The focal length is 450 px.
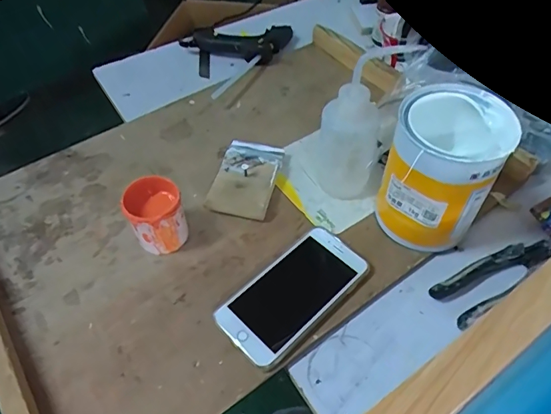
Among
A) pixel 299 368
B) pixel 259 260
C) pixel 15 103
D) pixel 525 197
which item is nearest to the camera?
pixel 299 368

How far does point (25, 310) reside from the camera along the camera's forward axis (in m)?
0.443

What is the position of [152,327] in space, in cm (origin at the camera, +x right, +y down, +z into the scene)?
(-11.9, 11.7, 43.3)

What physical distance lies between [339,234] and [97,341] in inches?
10.70

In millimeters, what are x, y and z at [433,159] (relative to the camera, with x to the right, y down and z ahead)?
(150, -45, 425)

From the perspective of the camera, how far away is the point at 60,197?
1.746 ft

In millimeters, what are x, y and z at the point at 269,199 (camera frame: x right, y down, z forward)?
(-7, -8, 522)

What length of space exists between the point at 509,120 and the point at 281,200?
0.254 meters

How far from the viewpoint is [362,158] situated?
0.484m

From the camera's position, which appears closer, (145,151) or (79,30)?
(145,151)

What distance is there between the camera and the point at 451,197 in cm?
43.2

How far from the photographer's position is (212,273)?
0.474 metres

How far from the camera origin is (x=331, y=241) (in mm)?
486

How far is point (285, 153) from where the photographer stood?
580mm

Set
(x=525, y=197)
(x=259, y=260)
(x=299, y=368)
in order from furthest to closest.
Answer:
(x=525, y=197) > (x=259, y=260) > (x=299, y=368)

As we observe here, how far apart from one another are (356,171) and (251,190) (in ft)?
0.411

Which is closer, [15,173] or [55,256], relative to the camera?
[55,256]

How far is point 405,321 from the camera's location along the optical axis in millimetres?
450

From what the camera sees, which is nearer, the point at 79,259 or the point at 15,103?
the point at 79,259

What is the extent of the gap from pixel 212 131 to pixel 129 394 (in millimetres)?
362

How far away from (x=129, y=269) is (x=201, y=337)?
0.383 ft

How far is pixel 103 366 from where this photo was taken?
41.0cm

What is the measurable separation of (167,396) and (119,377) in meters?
0.048
